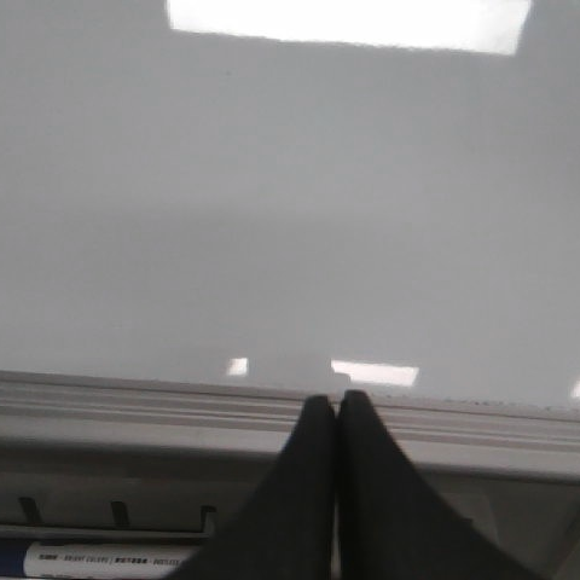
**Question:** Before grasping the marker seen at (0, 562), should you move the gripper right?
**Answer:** no

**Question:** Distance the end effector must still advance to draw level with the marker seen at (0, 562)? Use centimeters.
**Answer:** 9.6

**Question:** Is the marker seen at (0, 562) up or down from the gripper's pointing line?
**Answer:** down

